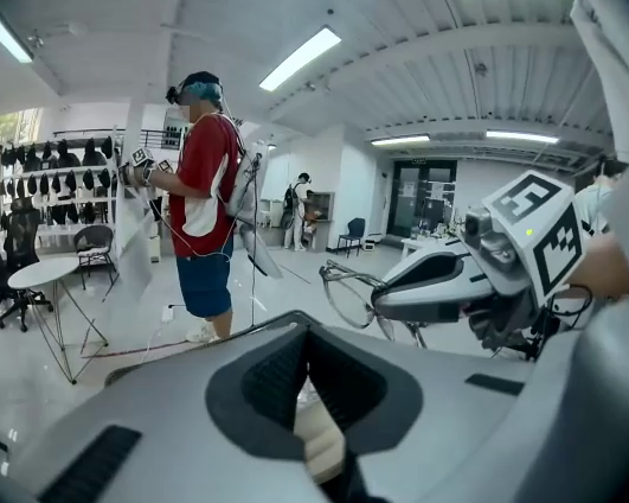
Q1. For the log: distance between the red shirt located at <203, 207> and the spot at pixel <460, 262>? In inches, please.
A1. Approximately 32.8 in.

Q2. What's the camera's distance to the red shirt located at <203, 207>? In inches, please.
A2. Approximately 26.3 in.

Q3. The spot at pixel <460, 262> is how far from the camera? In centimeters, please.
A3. Approximately 14.0 cm.

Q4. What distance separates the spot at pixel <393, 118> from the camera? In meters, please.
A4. Approximately 2.684 m.

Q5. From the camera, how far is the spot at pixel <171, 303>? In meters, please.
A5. Approximately 1.466 m.

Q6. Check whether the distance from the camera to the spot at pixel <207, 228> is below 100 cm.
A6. Yes.

